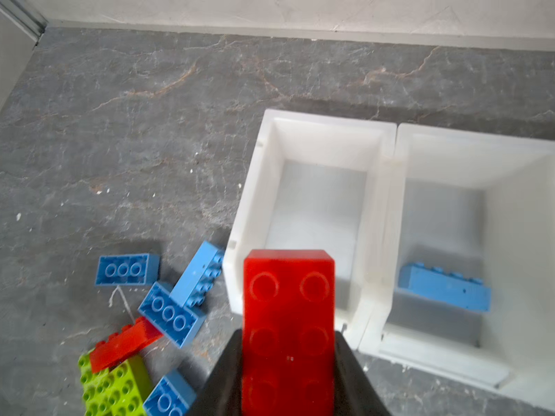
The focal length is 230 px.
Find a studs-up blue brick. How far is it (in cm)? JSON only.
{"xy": [442, 286], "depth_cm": 19.9}
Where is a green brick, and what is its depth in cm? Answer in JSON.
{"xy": [116, 392], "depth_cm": 23.3}
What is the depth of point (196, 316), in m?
0.24
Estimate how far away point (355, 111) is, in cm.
29.4
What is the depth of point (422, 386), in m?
0.21
